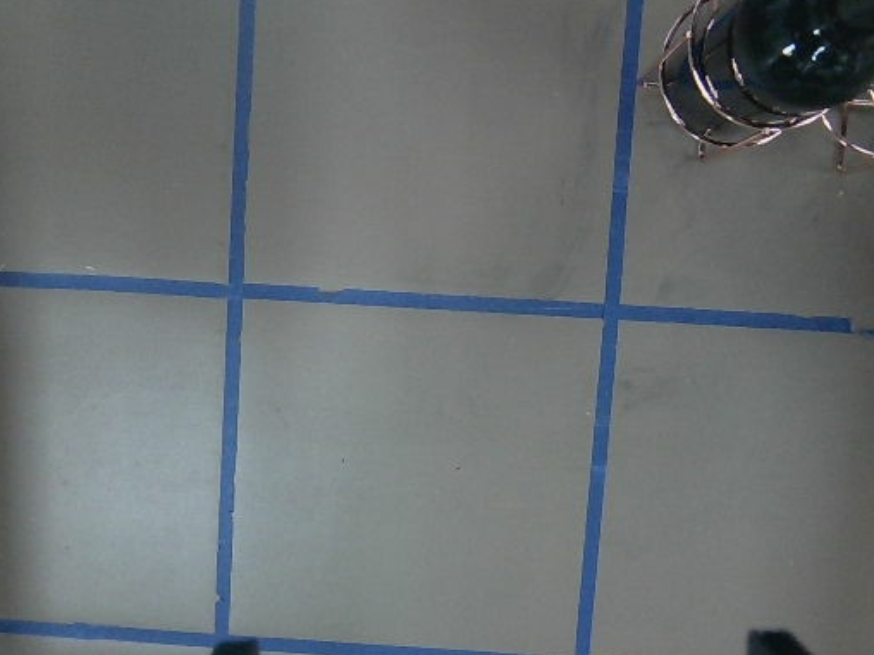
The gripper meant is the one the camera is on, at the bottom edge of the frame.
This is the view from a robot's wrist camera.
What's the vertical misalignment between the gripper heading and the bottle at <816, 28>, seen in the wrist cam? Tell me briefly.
178 millimetres up relative to the gripper axis.
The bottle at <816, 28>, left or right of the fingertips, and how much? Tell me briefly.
141 millimetres to the right, roughly.
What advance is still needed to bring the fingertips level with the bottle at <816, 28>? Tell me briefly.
178 millimetres in the pointing direction.
